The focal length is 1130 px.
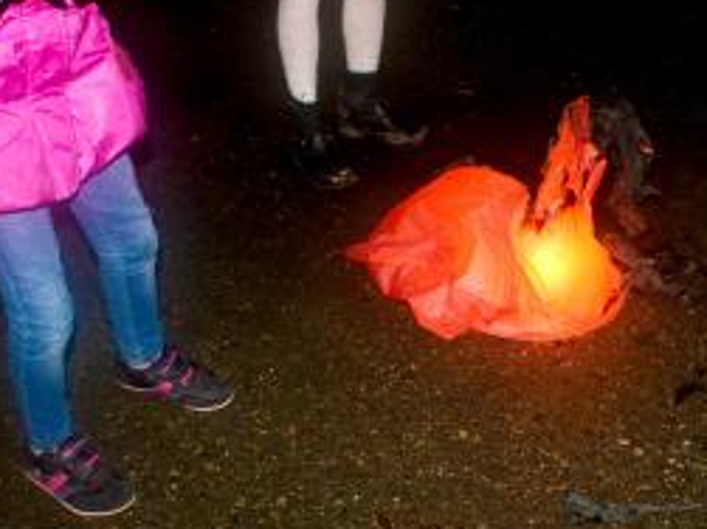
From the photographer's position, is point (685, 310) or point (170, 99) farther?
point (170, 99)

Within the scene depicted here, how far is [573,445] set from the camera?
314cm

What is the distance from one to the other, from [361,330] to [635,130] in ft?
3.83

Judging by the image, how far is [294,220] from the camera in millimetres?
4113

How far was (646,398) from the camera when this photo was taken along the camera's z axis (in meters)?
3.27

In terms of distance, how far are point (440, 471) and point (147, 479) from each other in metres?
0.81

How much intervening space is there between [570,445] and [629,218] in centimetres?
100

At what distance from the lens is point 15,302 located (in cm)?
265

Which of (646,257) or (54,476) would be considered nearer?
(54,476)

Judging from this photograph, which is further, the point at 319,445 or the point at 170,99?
the point at 170,99

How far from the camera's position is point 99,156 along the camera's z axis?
8.42 feet

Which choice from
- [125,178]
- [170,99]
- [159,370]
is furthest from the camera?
[170,99]

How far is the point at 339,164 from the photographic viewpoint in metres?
4.25

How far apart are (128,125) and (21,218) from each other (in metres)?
0.31

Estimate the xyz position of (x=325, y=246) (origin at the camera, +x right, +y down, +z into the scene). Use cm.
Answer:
(-9, -6, 398)

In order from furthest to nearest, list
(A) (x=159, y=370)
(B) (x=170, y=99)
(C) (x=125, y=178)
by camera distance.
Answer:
(B) (x=170, y=99)
(A) (x=159, y=370)
(C) (x=125, y=178)

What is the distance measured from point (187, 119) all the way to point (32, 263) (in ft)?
7.22

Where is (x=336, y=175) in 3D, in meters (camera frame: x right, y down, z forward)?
(-0.06, -0.33, 4.21)

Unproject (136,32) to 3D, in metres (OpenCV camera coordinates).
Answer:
(-1.01, -1.09, 5.40)

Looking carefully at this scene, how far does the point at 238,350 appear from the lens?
3.59 meters

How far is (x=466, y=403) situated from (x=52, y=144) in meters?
1.46

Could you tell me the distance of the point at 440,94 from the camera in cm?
476

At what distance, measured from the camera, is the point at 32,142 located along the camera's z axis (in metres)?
2.41
